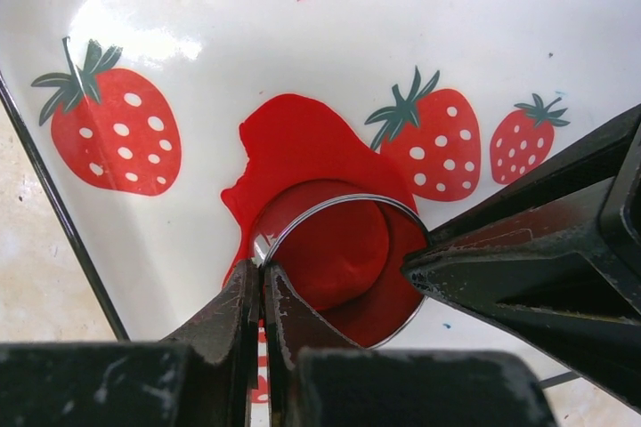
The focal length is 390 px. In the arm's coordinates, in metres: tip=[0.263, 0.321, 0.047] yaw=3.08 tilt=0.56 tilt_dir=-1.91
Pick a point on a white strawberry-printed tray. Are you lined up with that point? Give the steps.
White strawberry-printed tray: pixel (464, 86)
Where the gripper would land: (254, 246)
Error right in the image ≈ 0.092 m
Error up in the image ≈ 0.067 m
Image right, in the arm's axes = (cos(yaw), sin(yaw)) = (cos(3.08), sin(3.08)) = (-0.998, 0.062)
Image up, in the arm's axes = (-sin(yaw), cos(yaw)) = (-0.062, -0.998)
Move = error right × image right + error up × image up = 0.092 × (-0.998, 0.062) + 0.067 × (-0.062, -0.998) = (-0.096, -0.061) m
Target = tip + move = (0.263, 0.321) + (-0.096, -0.061) = (0.167, 0.260) m
Distance to move = √((-0.096)² + (-0.061)²) = 0.114 m
Lined up (within 0.02 m)? 0.114 ≥ 0.02, so no
